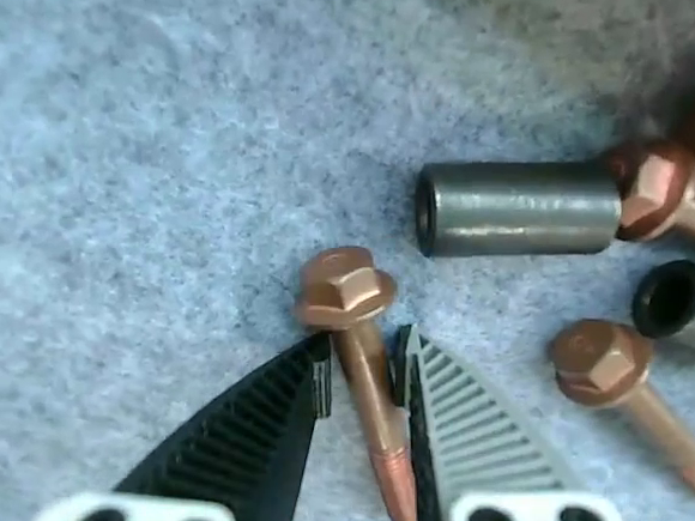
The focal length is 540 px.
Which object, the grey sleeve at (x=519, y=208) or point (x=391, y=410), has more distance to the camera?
point (x=391, y=410)

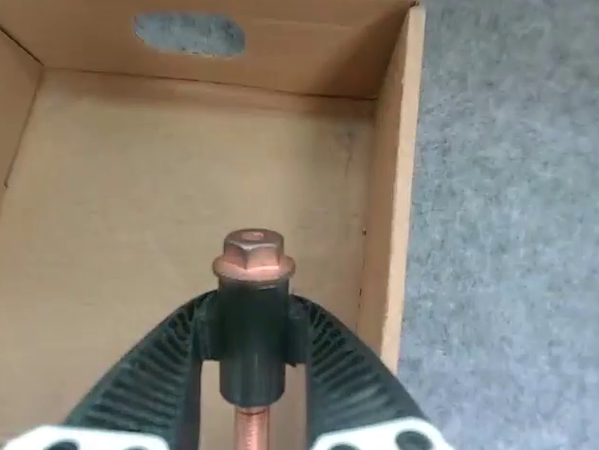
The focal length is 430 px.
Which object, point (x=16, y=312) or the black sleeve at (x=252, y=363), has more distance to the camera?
point (x=16, y=312)

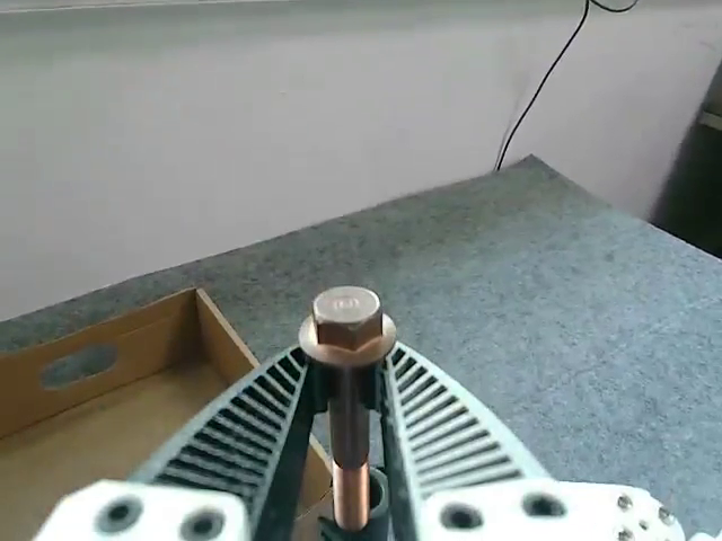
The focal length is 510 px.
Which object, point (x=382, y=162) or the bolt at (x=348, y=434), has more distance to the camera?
point (x=382, y=162)

